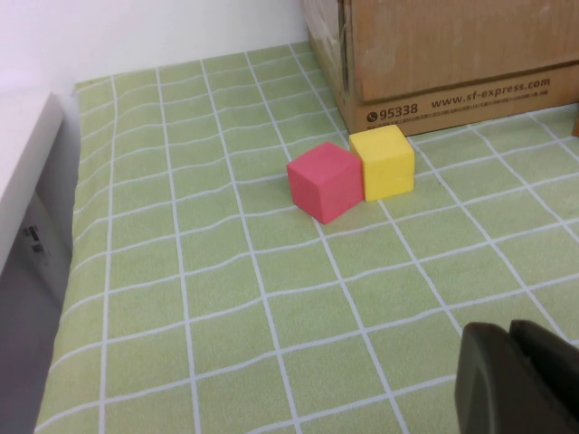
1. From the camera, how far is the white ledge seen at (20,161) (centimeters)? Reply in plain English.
The white ledge seen at (20,161) sits 49.7 cm from the camera.
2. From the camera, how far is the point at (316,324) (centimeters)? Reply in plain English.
The point at (316,324) sits 31.0 cm from the camera.
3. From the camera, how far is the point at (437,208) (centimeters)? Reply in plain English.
The point at (437,208) sits 37.1 cm from the camera.
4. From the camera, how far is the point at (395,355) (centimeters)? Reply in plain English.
The point at (395,355) sits 28.9 cm from the camera.
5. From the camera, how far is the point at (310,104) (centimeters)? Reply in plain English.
The point at (310,104) sits 50.0 cm from the camera.
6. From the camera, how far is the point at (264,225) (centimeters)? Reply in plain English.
The point at (264,225) sits 38.0 cm from the camera.
